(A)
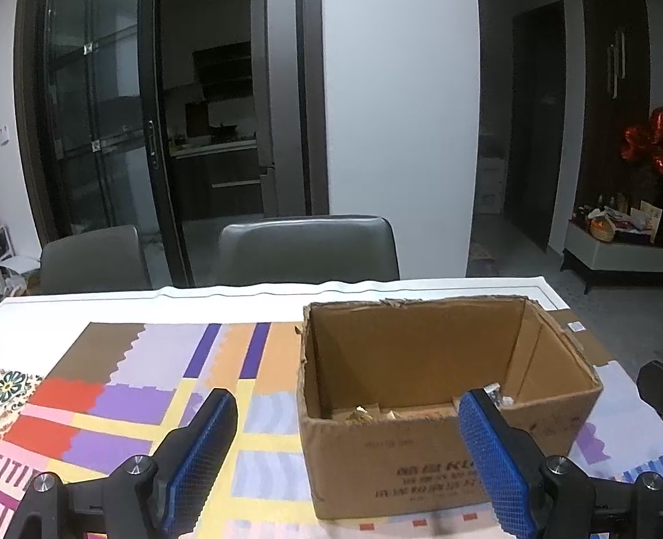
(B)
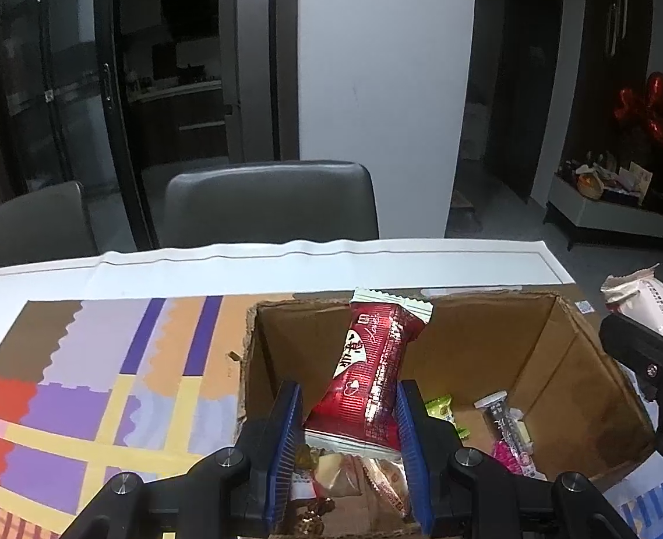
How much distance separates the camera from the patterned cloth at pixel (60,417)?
29.8cm
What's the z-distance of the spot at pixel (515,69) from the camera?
248.5cm
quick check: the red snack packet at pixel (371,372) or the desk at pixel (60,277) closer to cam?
the red snack packet
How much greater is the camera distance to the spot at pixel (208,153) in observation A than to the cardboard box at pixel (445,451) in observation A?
297.7cm
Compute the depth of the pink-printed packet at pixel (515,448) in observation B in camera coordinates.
25.3cm
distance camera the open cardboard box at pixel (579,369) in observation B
21.0cm
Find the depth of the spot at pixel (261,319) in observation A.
60.0cm
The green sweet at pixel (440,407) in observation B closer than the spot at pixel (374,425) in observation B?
nope
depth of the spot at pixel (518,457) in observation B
24.5cm
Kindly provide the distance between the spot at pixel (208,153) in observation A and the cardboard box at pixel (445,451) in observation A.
347.2cm
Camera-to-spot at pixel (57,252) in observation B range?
62.9cm
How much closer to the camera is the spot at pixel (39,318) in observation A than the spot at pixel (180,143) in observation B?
237.1cm
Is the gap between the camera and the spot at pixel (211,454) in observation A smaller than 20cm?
yep
